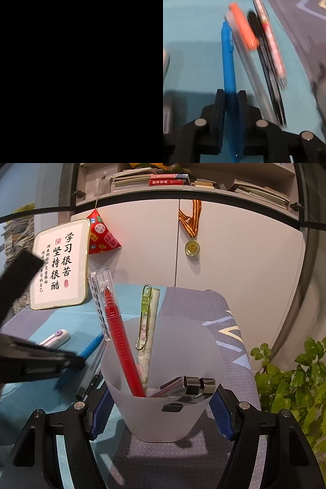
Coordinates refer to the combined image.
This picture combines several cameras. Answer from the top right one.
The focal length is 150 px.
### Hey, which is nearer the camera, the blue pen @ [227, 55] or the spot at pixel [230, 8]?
The blue pen @ [227, 55] sits closer.

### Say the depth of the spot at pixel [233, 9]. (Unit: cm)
Estimated at 15.8 centimeters.

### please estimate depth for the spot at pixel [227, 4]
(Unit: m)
Somewhere near 0.171 meters.

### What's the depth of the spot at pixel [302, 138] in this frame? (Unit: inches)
2.9 inches.

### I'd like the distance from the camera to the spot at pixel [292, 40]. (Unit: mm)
Around 173 millimeters.

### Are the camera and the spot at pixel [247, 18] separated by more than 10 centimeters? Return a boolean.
true

